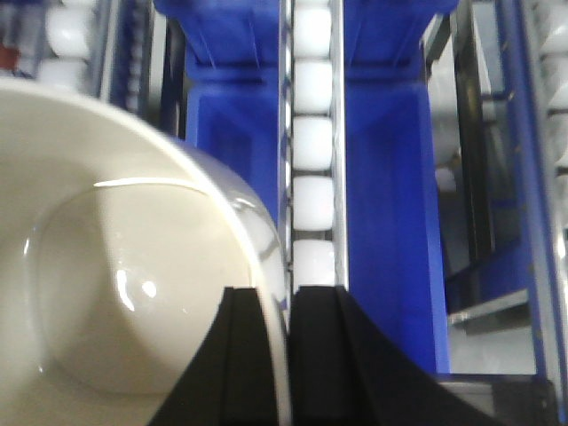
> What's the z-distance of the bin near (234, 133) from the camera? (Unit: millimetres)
Approx. 756 millimeters
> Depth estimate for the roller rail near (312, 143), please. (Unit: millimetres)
Approx. 251 millimeters
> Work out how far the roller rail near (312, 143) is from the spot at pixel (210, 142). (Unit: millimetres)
Approx. 475 millimeters
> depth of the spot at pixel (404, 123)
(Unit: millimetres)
Approx. 689 millimeters
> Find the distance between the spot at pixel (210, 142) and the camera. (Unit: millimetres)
Approx. 703 millimeters
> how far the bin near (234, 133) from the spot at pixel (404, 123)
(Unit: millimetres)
Approx. 279 millimeters
